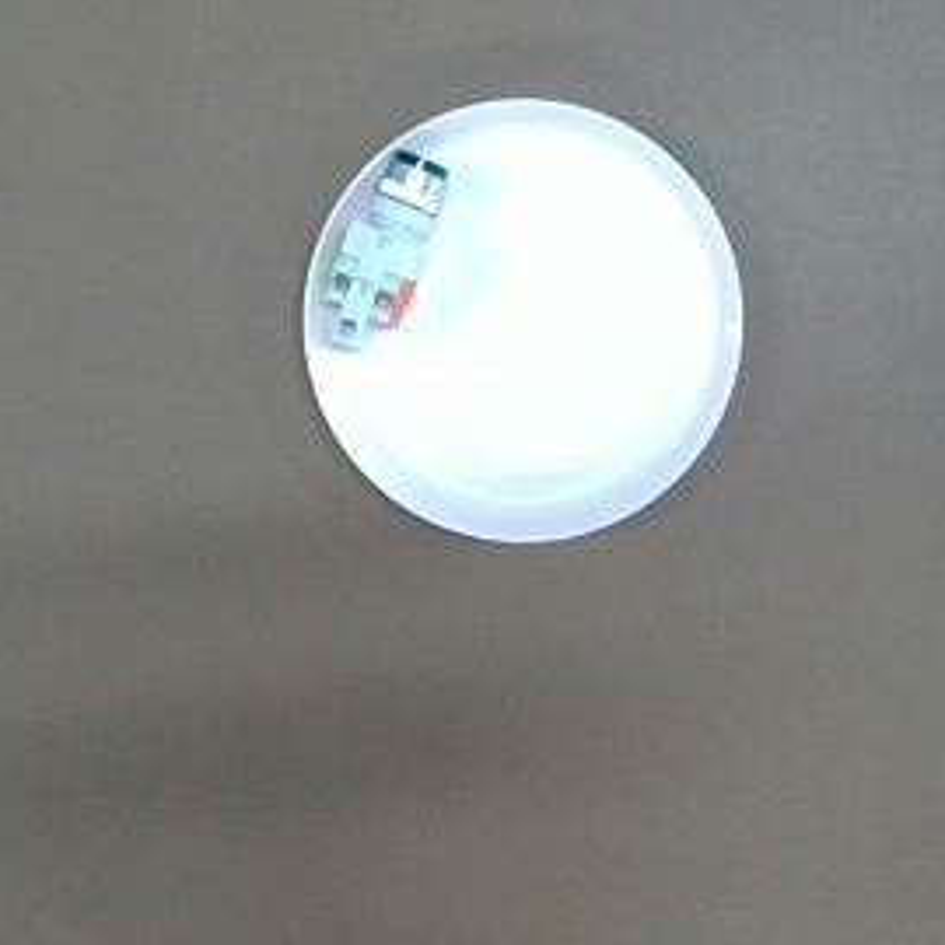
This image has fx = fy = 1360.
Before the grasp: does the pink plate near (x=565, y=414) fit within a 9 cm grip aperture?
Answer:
No
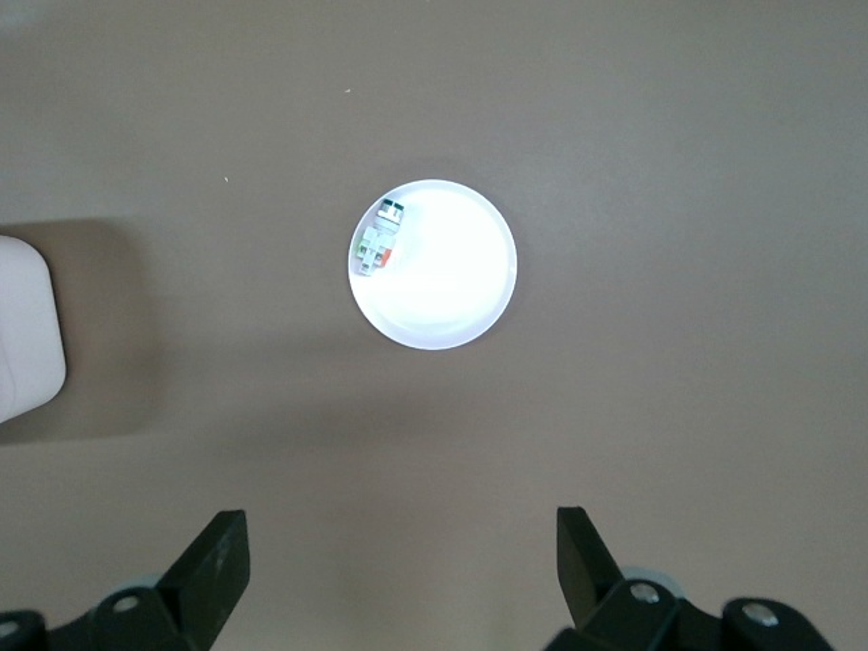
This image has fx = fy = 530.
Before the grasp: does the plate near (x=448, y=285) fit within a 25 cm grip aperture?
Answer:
Yes
